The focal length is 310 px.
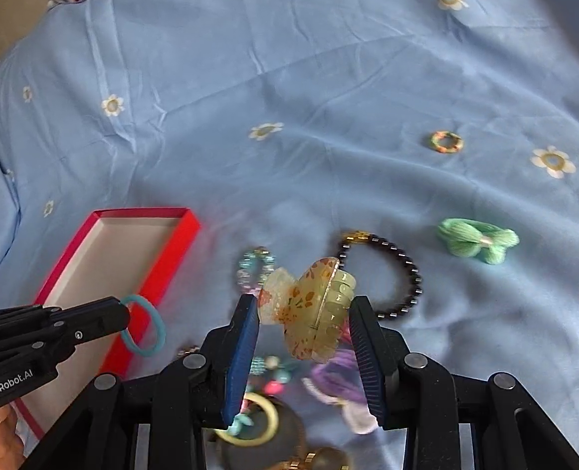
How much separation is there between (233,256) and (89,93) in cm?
49.1

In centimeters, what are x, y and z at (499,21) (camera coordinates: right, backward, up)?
(28.7, -26.9, 29.3)

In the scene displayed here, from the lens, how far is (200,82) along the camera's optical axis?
447 mm

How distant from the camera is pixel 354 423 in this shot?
131mm

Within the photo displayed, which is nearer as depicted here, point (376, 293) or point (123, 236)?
point (376, 293)

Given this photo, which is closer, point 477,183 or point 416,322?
point 416,322

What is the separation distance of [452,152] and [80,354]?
1.383ft

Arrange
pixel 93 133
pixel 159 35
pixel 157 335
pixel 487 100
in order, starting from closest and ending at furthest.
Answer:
pixel 157 335 < pixel 487 100 < pixel 159 35 < pixel 93 133

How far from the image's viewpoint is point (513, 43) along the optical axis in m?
0.264

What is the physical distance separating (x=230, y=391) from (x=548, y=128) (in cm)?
36.2

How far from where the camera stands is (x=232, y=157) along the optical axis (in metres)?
0.367

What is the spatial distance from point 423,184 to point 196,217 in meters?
0.229

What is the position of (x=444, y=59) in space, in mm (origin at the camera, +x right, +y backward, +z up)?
(198, -310, 226)

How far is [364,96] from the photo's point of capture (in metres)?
0.343

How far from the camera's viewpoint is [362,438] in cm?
13.5

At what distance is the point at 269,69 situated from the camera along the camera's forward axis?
1.348ft

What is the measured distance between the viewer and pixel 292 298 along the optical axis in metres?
0.126
